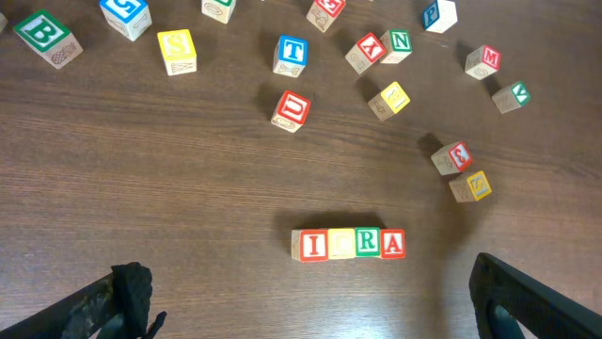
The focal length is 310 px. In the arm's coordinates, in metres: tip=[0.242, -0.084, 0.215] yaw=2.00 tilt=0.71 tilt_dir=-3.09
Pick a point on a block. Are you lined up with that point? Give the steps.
Block: at (47, 36)
Going straight down, the gripper lands at: (231, 245)
Gap right in the image ≈ -0.168 m
Gap up in the image ≈ 0.176 m
Image right, in the arm's axes = (cos(yaw), sin(yaw)) = (cos(2.00), sin(2.00)) = (-0.416, 0.909)
Image up, in the arm's axes = (-sin(yaw), cos(yaw)) = (-0.909, -0.416)
Move = gap right × image right + gap up × image up = -0.168 × (-0.416, 0.909) + 0.176 × (-0.909, -0.416) = (-0.090, -0.226) m
Target = tip + move = (0.242, -0.084) + (-0.090, -0.226) = (0.152, -0.310) m
Distance to move = √((-0.090)² + (-0.226)²) = 0.243 m
Lined up (within 0.02 m)? 0.243 ≥ 0.02, so no
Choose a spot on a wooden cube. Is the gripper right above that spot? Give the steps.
Wooden cube: at (176, 43)
Going straight down, the gripper lands at: (231, 245)
Gap right in the image ≈ -0.066 m
Gap up in the image ≈ 0.191 m
Image right, in the arm's axes = (cos(yaw), sin(yaw)) = (cos(2.00), sin(2.00)) = (-0.416, 0.909)
Image up, in the arm's axes = (-sin(yaw), cos(yaw)) = (-0.909, -0.416)
Move = gap right × image right + gap up × image up = -0.066 × (-0.416, 0.909) + 0.191 × (-0.909, -0.416) = (-0.146, -0.139) m
Target = tip + move = (0.242, -0.084) + (-0.146, -0.139) = (0.096, -0.223) m
Distance to move = √((-0.146)² + (-0.139)²) = 0.202 m
Lined up (within 0.02 m)? 0.202 ≥ 0.02, so no
